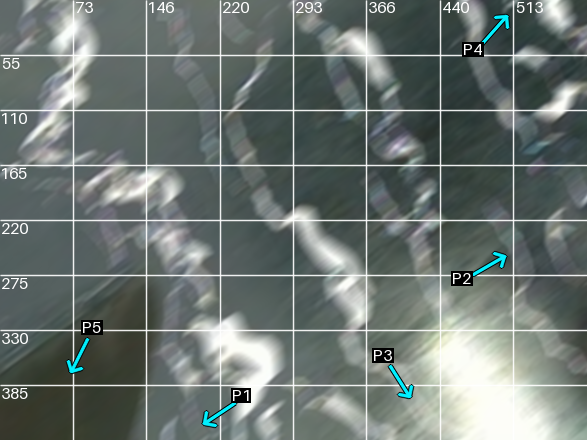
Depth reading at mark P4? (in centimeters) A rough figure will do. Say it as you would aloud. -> thirty-three centimetres
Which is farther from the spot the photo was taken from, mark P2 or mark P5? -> mark P2
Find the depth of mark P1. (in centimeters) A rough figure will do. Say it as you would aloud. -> thirty-seven centimetres
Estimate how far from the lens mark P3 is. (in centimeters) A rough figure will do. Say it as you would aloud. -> thirty-four centimetres
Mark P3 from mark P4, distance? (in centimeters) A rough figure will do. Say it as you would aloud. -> fifteen centimetres
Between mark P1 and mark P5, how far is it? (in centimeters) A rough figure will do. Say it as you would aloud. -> twenty-six centimetres
